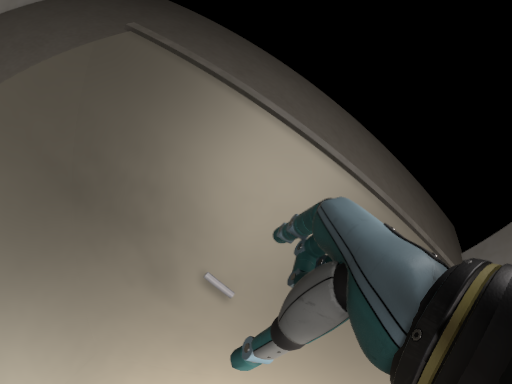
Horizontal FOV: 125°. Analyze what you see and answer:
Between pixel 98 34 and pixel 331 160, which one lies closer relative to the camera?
pixel 331 160

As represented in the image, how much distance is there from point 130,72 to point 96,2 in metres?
3.636

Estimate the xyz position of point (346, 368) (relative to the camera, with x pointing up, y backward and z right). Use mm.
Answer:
(-292, -291, 150)

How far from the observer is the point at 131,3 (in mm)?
2473

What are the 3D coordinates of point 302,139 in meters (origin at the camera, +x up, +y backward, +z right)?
(0.140, -0.609, 0.124)

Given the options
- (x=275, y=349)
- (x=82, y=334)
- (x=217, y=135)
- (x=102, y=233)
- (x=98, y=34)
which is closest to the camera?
(x=275, y=349)

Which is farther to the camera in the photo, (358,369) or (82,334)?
(358,369)

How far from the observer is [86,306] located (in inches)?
7.27

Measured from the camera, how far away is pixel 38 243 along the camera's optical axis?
18.4cm

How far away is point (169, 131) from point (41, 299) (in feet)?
1.071

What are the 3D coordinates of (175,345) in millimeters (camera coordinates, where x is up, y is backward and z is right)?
(-171, -213, -90)

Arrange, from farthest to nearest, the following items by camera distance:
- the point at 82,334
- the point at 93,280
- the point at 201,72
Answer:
1. the point at 201,72
2. the point at 93,280
3. the point at 82,334

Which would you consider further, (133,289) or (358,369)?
(358,369)

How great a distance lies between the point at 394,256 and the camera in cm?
7.1

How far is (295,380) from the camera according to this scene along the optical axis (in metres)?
0.248

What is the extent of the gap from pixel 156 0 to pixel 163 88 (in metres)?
4.411

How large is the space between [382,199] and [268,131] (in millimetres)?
422

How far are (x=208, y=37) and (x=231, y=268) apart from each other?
3.458m

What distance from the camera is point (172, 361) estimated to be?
0.656ft

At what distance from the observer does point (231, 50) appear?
2871mm

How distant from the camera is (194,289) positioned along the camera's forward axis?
0.866 ft

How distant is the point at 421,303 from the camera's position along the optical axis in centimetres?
5.3

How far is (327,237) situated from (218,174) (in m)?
0.298
